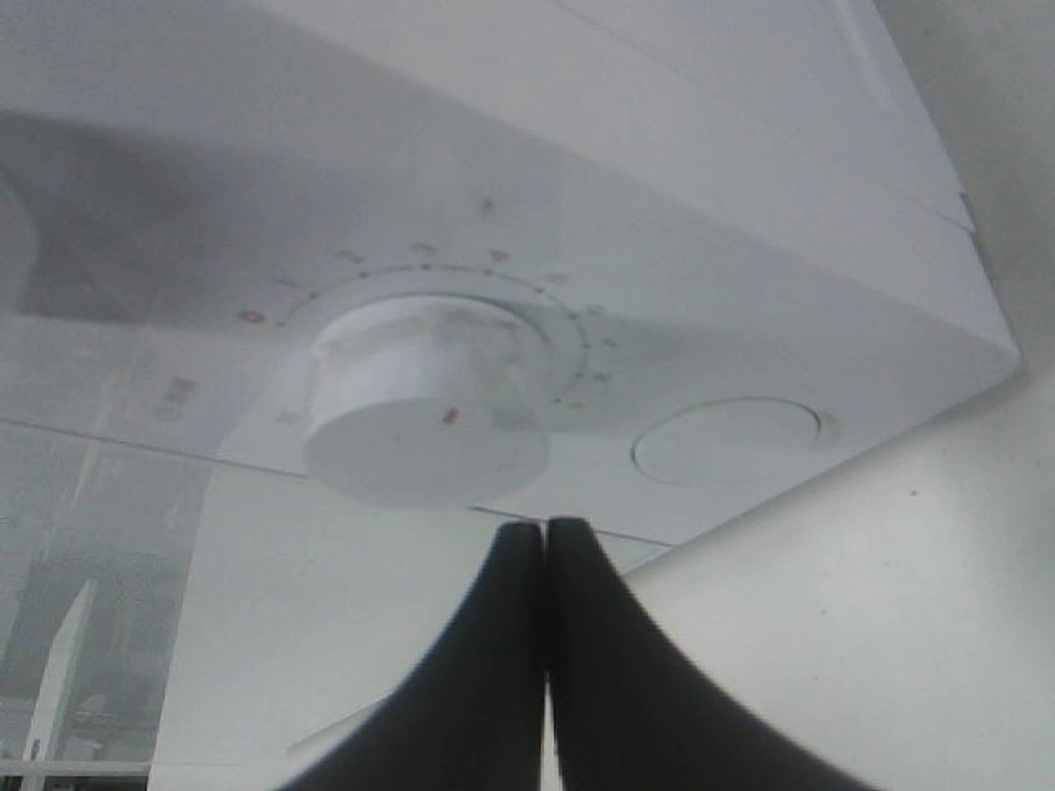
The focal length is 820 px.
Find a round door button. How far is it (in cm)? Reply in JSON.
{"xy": [726, 442], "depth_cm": 15.7}
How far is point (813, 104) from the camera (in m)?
0.153
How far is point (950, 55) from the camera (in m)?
0.206
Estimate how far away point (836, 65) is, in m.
0.172
